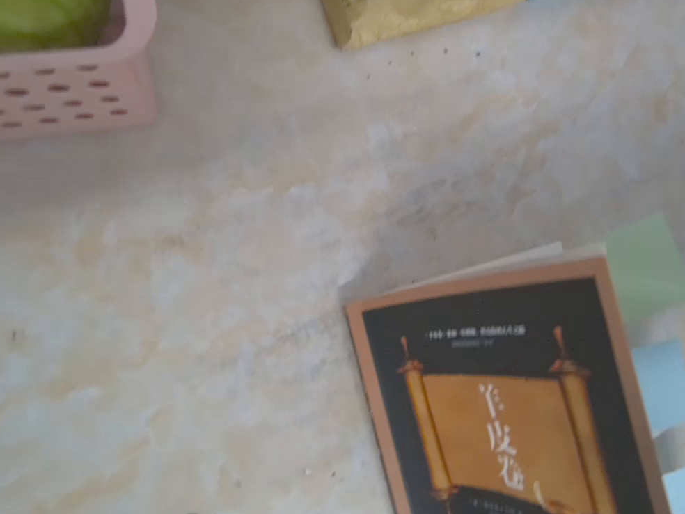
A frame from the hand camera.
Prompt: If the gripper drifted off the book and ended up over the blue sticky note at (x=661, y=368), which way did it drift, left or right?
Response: right

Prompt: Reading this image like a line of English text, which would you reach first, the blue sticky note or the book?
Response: the book

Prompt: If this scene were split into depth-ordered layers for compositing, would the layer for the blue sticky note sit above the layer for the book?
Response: no

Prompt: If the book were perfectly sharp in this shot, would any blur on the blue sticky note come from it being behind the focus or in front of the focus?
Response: behind the focus

